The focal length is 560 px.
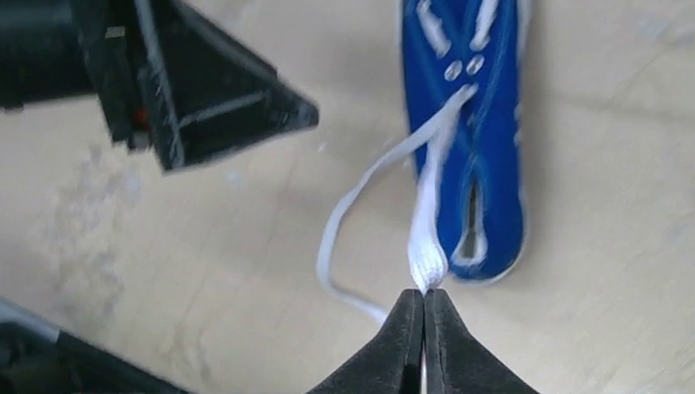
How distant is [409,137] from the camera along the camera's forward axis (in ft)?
1.25

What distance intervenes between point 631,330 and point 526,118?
156mm

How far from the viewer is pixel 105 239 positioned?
1.749 ft

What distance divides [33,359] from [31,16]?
1.190 feet

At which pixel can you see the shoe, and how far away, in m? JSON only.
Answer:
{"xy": [482, 95], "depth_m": 0.335}

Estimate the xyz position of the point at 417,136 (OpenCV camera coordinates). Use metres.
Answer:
(0.047, -0.039, 0.370)

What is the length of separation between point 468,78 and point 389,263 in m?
0.14

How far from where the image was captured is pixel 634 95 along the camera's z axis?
0.34m

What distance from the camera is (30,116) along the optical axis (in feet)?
1.95

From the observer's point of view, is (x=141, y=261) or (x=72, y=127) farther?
(x=72, y=127)

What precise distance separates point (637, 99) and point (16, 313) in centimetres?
58.0

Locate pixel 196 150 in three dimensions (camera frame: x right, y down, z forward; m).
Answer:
(-0.070, -0.021, 0.282)

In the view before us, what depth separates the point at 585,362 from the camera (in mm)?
337

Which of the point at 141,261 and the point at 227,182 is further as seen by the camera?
the point at 141,261

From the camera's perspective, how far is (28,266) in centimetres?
57.4

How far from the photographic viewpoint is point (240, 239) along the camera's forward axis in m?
0.47

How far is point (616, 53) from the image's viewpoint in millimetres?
350

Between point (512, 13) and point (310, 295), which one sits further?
point (310, 295)
